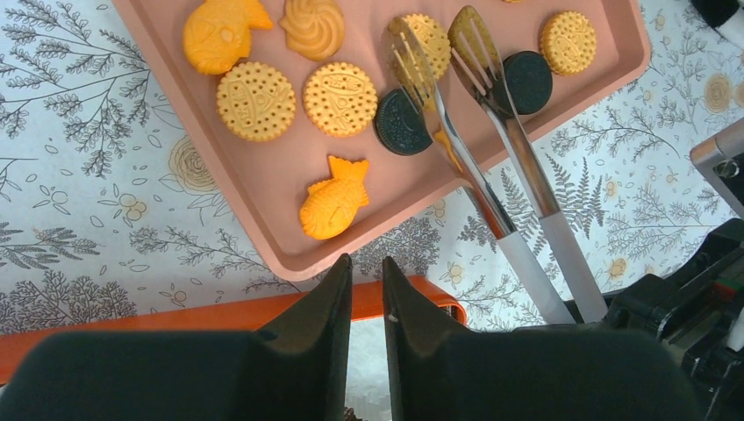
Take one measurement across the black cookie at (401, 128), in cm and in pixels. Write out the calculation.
Physical size: about 4.3 cm
Opposite edges: (381, 100), (418, 152)
Size in the image = sqrt((418 - 381)^2 + (152 - 100)^2) = 64 px
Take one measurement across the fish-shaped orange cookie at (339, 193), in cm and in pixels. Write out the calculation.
Physical size: about 5.9 cm
Opposite edges: (312, 236), (360, 161)
Size in the image = sqrt((360 - 312)^2 + (236 - 161)^2) = 89 px
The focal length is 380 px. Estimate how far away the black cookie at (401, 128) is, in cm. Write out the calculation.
Distance = focal length * physical size / size in the image = 380 * 4.3 / 64 = 25.5 cm
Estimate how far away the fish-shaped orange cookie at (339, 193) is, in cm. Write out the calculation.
Distance = focal length * physical size / size in the image = 380 * 5.9 / 89 = 25.2 cm
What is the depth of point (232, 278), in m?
0.27
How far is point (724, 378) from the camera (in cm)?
12.1
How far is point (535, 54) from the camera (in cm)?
27.9
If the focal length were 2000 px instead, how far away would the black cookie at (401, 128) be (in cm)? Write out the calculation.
Distance = focal length * physical size / size in the image = 2000 * 4.3 / 64 = 134.4 cm
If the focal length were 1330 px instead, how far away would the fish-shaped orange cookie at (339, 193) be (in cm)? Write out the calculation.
Distance = focal length * physical size / size in the image = 1330 * 5.9 / 89 = 88.2 cm
